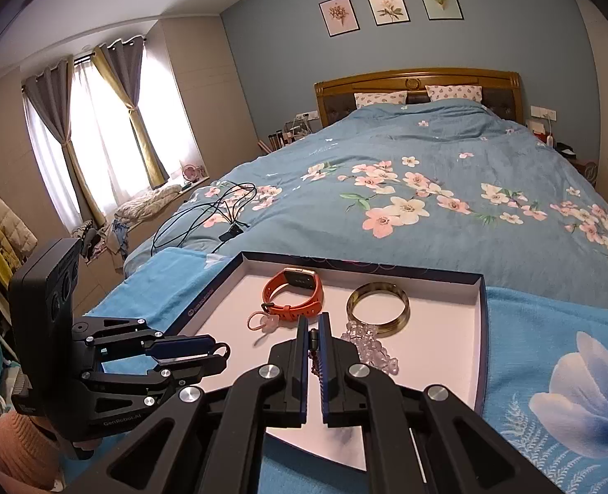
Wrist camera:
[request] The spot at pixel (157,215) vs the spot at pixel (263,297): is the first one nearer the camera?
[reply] no
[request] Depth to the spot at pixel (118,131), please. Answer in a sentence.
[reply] It's 1.78 m away.
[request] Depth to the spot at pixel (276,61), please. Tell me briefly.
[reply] Roughly 2.10 m from the viewpoint.
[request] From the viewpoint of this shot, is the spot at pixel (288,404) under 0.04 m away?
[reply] no
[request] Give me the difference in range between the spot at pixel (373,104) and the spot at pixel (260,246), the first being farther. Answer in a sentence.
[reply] The spot at pixel (373,104) is farther by 1.16 m.
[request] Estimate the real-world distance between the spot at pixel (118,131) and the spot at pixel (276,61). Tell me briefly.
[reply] Somewhere around 1.72 m.
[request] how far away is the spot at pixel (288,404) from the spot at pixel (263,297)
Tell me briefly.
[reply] Best guess: 0.21 m.
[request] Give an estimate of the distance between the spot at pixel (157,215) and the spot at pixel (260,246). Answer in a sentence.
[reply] It's about 1.88 m.
